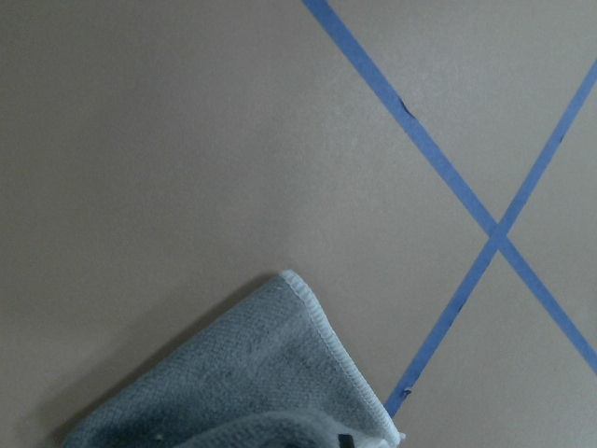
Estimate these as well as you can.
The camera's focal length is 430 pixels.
I'd like the distance from the camera to the surface at (x=98, y=21). (Unit: metres) Number only. -> 0.162
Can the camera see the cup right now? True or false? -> false
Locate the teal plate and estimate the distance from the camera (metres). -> not found
